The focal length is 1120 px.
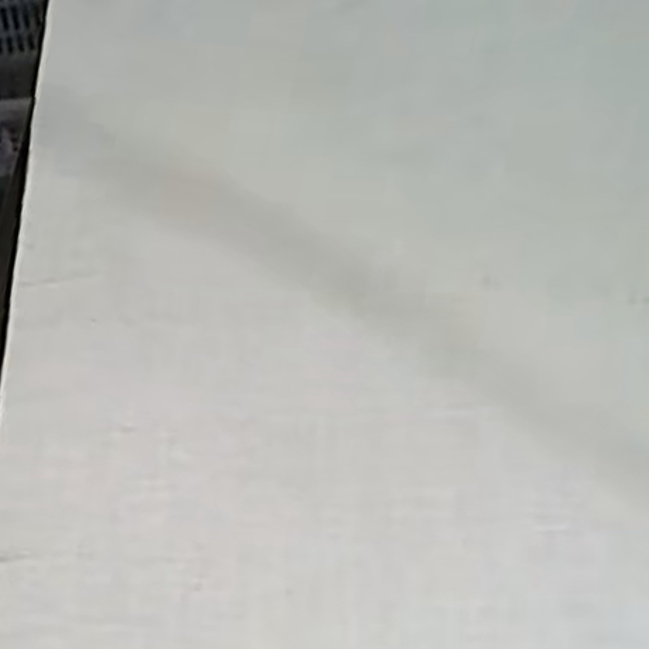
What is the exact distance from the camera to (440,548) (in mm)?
261

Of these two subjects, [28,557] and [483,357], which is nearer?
[28,557]

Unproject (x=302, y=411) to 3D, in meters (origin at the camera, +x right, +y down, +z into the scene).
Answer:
(-0.006, 0.021, 0.278)

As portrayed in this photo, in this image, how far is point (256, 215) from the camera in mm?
318

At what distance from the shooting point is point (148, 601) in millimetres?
247

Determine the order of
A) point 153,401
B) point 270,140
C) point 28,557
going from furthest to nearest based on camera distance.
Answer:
point 270,140, point 153,401, point 28,557

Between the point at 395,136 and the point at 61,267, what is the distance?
10.7cm

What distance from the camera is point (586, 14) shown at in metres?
0.370

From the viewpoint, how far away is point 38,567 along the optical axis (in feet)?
0.817

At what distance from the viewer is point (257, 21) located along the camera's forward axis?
36.6 cm

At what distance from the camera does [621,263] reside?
0.314m

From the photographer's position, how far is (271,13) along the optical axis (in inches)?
14.52

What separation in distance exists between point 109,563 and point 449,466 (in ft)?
0.274

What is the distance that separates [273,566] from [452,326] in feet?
0.267

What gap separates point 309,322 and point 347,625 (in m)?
0.081

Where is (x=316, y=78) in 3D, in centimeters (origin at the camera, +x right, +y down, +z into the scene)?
(-0.3, -7.7, 34.9)

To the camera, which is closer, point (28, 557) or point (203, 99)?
point (28, 557)

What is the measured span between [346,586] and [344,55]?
0.176 meters

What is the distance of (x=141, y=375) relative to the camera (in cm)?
28.2

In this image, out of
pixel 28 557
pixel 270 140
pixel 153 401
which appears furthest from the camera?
pixel 270 140

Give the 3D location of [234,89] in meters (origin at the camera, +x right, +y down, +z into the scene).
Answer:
(-0.028, -0.074, 0.348)

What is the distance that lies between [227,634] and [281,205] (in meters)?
0.128

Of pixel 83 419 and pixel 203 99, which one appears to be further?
pixel 203 99
